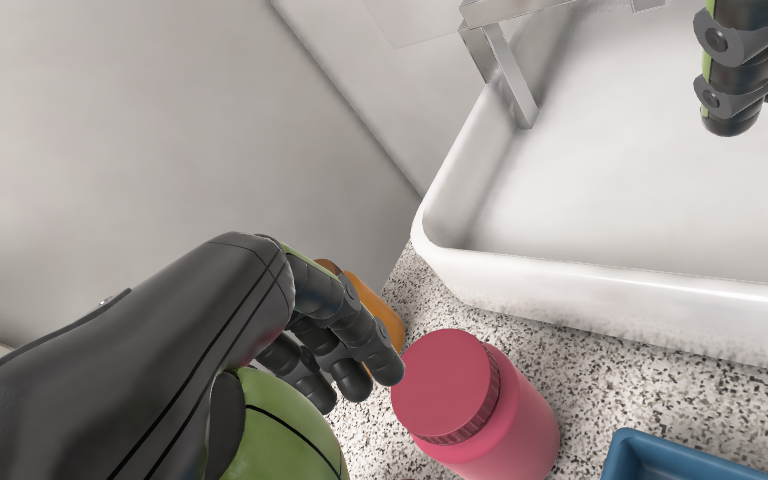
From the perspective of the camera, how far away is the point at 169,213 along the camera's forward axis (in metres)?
0.93

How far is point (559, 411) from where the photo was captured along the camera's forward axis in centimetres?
41.0

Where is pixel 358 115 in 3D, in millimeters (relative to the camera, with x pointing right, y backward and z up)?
(-68, -1258, 330)

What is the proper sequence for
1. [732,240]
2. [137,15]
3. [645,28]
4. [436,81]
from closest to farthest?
[732,240] → [645,28] → [137,15] → [436,81]

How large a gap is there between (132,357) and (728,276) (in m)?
0.44

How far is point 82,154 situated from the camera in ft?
2.70

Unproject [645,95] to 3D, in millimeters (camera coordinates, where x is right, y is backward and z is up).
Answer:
(301, -547, 166)

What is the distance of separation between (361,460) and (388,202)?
0.94 meters

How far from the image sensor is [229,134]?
1.01 meters

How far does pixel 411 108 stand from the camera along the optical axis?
3.712 feet

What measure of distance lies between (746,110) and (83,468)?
0.17 m

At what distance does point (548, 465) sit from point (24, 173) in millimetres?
860

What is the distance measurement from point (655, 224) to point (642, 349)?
0.394ft

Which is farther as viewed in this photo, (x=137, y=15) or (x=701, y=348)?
(x=137, y=15)

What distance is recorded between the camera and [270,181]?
1087mm

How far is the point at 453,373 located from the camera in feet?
1.11

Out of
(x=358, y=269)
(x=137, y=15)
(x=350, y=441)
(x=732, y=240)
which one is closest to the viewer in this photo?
(x=732, y=240)

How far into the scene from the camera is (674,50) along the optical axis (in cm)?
56.4

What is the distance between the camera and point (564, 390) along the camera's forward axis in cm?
41.8

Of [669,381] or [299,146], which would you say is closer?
[669,381]

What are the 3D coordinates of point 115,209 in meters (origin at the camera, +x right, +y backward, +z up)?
(-0.488, -0.865, 0.055)

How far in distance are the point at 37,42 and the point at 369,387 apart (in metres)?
0.88

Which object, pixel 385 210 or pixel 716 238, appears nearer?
pixel 716 238
